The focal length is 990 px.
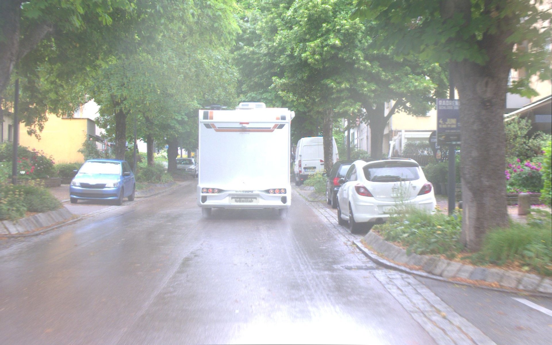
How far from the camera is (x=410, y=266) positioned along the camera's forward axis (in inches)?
515

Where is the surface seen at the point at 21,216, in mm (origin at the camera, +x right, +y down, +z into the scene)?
(-4835, 910, 18875)

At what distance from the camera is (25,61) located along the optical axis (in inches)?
780

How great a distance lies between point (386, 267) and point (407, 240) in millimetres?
1272

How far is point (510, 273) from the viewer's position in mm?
11323

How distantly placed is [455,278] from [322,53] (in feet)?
63.8

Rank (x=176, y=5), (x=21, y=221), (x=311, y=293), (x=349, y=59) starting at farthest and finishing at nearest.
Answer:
(x=349, y=59) > (x=176, y=5) > (x=21, y=221) > (x=311, y=293)

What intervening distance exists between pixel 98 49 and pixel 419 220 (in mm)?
10963

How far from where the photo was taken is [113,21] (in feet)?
66.3

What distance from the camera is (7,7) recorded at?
2014 centimetres

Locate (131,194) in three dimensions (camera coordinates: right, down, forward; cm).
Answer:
(-466, 84, 3210)

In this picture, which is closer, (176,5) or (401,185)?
(401,185)

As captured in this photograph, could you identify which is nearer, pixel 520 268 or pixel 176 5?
pixel 520 268

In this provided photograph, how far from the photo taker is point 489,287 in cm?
1140

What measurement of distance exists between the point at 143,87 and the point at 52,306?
93.3ft

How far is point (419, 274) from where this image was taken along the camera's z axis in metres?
12.7

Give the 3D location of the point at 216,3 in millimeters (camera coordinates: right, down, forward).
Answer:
(-1353, -3852, 23008)

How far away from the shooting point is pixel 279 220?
2299 centimetres

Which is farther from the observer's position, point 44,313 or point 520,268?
point 520,268

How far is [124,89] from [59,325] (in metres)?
29.1

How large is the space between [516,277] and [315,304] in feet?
8.50

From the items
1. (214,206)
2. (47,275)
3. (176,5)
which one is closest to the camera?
(47,275)

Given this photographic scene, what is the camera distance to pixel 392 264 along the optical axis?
13.6 meters
